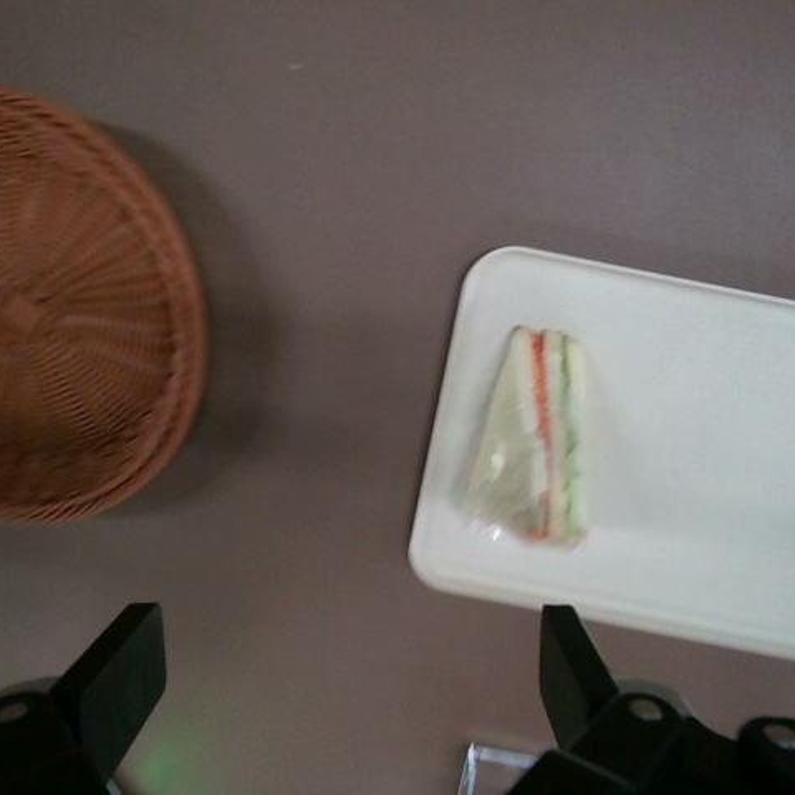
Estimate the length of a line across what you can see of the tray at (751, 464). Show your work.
True span ~ 27.0 cm
Edge pixels: (654, 631), (721, 288)
Apparent span = sqrt((721 - 654)**2 + (631 - 288)**2) = 349 px
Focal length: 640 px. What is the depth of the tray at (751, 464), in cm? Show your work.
Depth = focal length * true span / apparent span = 640 * 27.0 / 349 = 49.5 cm
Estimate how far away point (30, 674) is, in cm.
56.9
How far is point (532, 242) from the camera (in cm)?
43.5
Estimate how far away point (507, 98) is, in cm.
41.1
